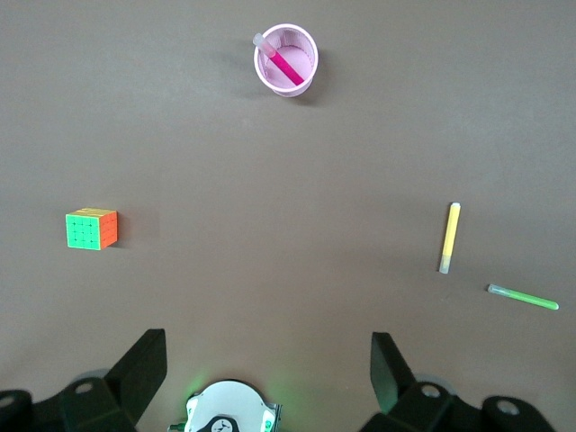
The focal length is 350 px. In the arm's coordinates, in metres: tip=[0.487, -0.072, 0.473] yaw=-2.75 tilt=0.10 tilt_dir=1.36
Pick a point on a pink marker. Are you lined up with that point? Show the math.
Pink marker: at (261, 42)
Where the gripper would land: (299, 209)
Error right in the image ~ -0.044 m
Error up in the image ~ 0.247 m
Image right, in the arm's axes = (cos(yaw), sin(yaw)) = (cos(-2.75), sin(-2.75)) = (-0.924, -0.382)
Image up, in the arm's axes = (-sin(yaw), cos(yaw)) = (0.382, -0.924)
Move = error right * image right + error up * image up = -0.044 * (-0.924, -0.382) + 0.247 * (0.382, -0.924) = (0.135, -0.211) m
New position = tip + move = (0.487, -0.072) + (0.135, -0.211) = (0.622, -0.283) m
Length of the move = sqrt(0.135**2 + (-0.211)**2) = 0.250 m
Lined up (within 0.02 m)? 0.250 >= 0.02, so no
